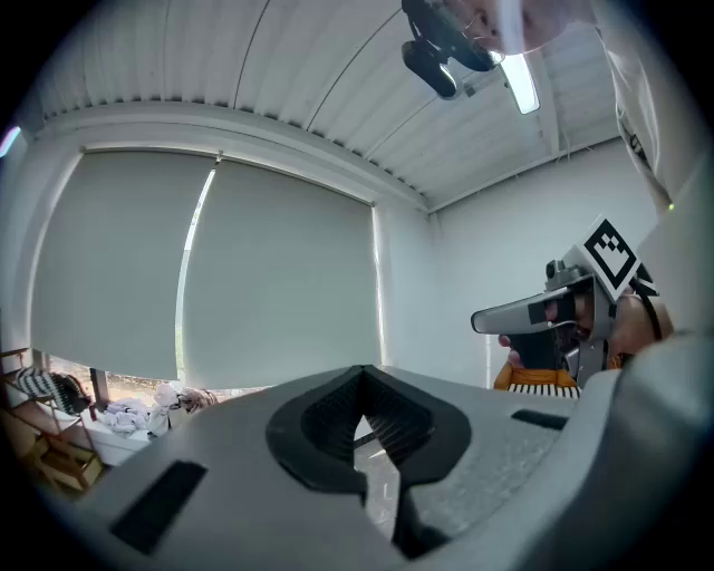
Operator: I'd like the distance from the camera to the point at (396, 317). No need to be exact.
Robot: Maybe 176 centimeters.
Operator: What's the spatial distance between the point at (222, 264) and the point at (225, 283)? No need to be exact.
Robot: That's roughly 15 centimeters.
Operator: Please tell me the depth of the point at (363, 196) as seen from the camera. No need to be exact.
Robot: The depth is 199 centimeters.
Operator: Between the point at (225, 283) and the point at (301, 370), what's closest to the camera?
Robot: The closer one is the point at (225, 283).
